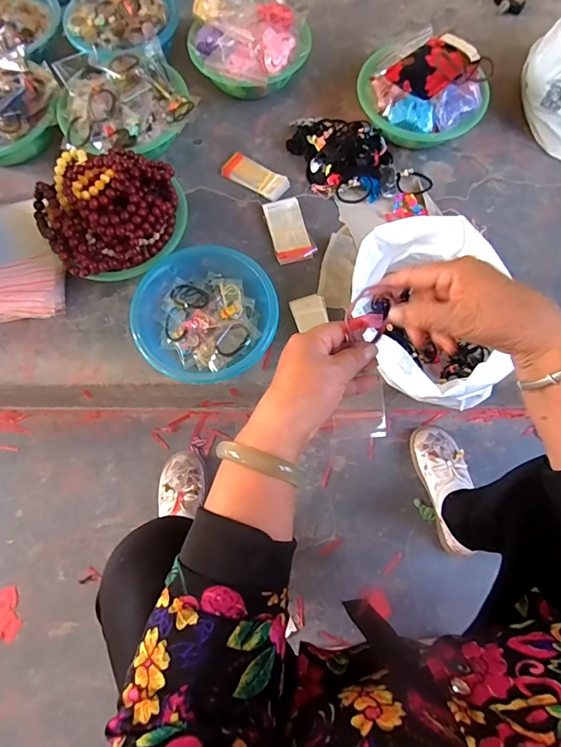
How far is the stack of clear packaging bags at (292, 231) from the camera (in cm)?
73.6
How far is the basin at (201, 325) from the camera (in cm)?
66.2
